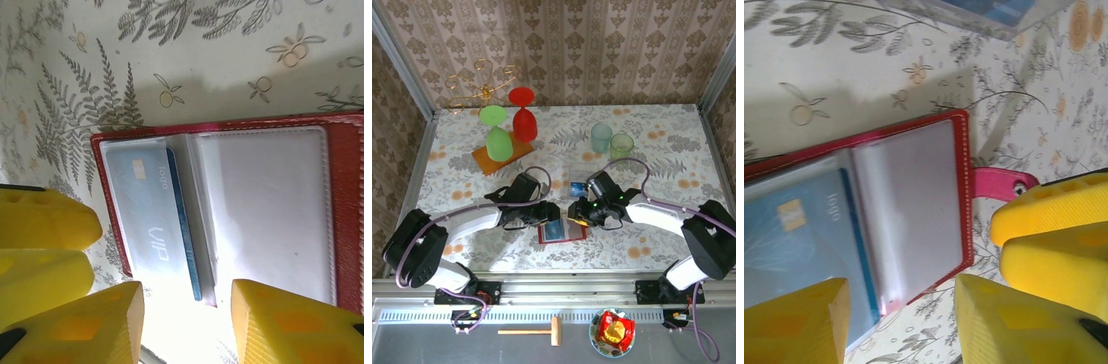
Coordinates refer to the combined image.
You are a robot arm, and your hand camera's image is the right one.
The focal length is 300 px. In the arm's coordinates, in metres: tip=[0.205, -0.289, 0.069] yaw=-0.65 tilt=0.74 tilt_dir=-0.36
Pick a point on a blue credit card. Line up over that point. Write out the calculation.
Blue credit card: pixel (781, 242)
Where the gripper would land: (836, 246)
Error right in the image ≈ -0.022 m
Error up in the image ≈ 0.009 m
Image right, in the arm's axes = (cos(yaw), sin(yaw)) = (cos(-0.65), sin(-0.65)) = (0.796, -0.605)
Image up, in the arm's axes = (-sin(yaw), cos(yaw)) = (0.605, 0.796)
Move = error right × image right + error up × image up = -0.022 × (0.796, -0.605) + 0.009 × (0.605, 0.796) = (-0.012, 0.020) m
Goal = tip + move = (0.205, -0.289) + (-0.012, 0.020) = (0.193, -0.269) m
Distance to move = √((-0.012)² + 0.020²) = 0.023 m
Lined up before moving (within 0.02 m)? 0.023 ≥ 0.02, so no
